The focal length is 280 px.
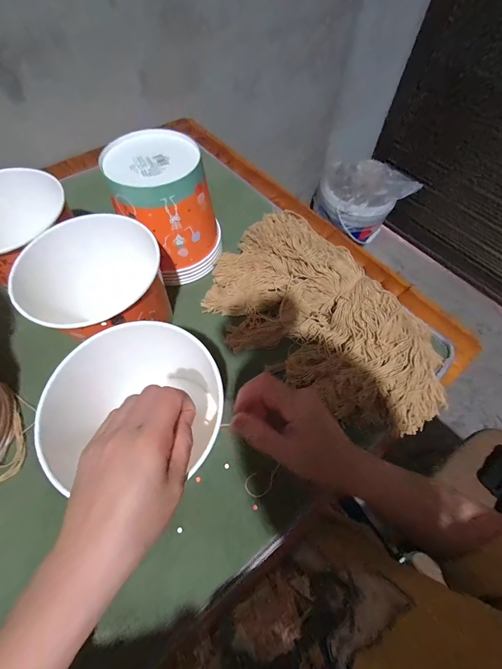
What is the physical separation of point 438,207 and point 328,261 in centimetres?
128.3

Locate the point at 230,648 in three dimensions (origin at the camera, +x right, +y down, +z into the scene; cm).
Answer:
(-1.8, 26.4, 23.8)

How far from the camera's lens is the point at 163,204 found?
366mm

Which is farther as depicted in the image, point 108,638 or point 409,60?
point 409,60

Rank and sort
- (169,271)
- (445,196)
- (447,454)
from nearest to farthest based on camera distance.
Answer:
(169,271)
(447,454)
(445,196)

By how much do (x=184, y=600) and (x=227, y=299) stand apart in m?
0.362

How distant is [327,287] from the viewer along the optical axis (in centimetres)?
40.7

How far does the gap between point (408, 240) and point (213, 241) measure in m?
1.366

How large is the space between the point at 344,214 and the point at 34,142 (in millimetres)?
997

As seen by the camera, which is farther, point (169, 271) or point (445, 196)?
point (445, 196)

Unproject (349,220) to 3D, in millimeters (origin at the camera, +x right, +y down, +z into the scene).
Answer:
(402, -465, 1155)

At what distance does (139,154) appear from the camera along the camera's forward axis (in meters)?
0.388

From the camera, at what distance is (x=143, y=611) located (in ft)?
0.962

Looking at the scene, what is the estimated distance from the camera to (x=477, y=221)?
1.202m

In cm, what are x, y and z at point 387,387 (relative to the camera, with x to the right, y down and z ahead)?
(17.4, 6.8, 36.1)

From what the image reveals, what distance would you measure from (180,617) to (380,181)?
4.375ft

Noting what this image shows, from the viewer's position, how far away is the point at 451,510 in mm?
281

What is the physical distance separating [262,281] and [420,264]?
1396 millimetres

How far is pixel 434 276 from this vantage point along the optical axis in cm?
149.1

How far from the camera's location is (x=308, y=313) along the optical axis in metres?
0.427

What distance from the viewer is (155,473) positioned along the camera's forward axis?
0.189 m

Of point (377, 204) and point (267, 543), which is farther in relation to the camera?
point (377, 204)

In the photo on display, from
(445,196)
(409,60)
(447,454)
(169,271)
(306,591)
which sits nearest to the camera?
(306,591)
